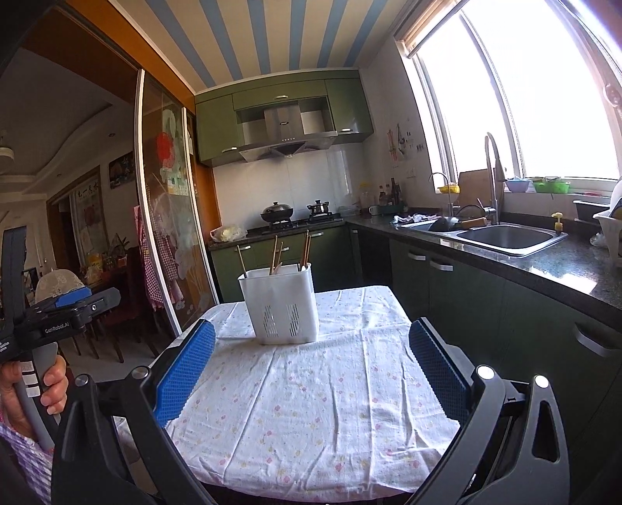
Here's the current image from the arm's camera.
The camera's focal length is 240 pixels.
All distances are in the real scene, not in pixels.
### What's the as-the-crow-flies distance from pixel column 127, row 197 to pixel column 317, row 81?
In the real scene, pixel column 127, row 197 and pixel column 317, row 81 are separated by 2.66 meters, point to point.

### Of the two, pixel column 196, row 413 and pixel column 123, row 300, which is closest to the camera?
Depth-wise, of pixel column 196, row 413 and pixel column 123, row 300, the nearer is pixel column 196, row 413.

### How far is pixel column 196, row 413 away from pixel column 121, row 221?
The distance separating pixel column 196, row 413 and pixel column 121, row 221 is roughly 3.19 meters.

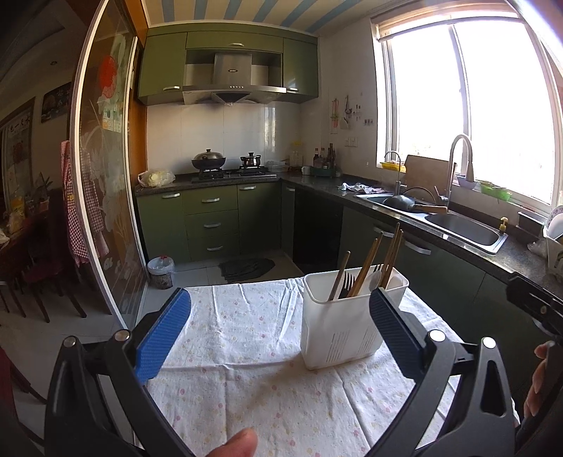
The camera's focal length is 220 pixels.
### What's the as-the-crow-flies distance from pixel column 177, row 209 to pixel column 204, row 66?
In the real scene, pixel column 177, row 209 and pixel column 204, row 66 are separated by 1.57 meters, point to point.

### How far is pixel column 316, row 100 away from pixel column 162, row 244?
The distance separating pixel column 316, row 100 and pixel column 162, row 244 is roughly 2.11 meters.

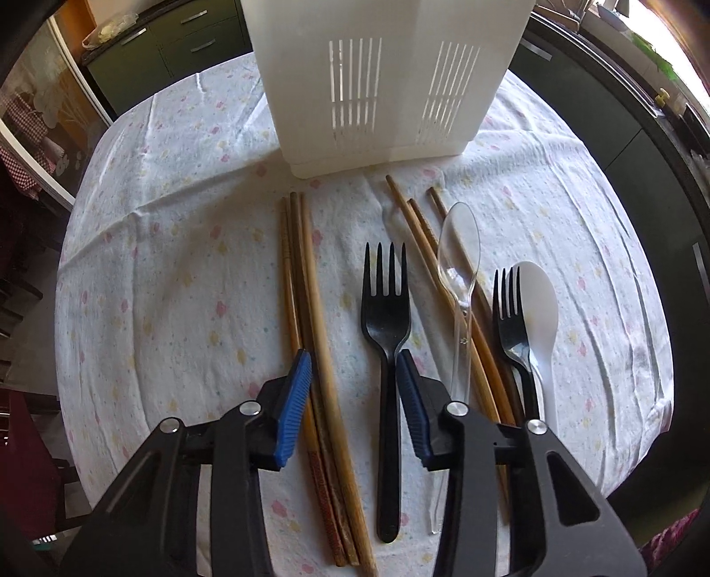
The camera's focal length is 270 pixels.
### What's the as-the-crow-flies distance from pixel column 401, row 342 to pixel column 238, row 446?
In the real scene, pixel column 401, row 342 and pixel column 238, row 446 are separated by 0.09 meters, point to point.

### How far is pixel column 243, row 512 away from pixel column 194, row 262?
The distance separating pixel column 243, row 512 and pixel column 194, row 262 is roughly 0.15 meters.

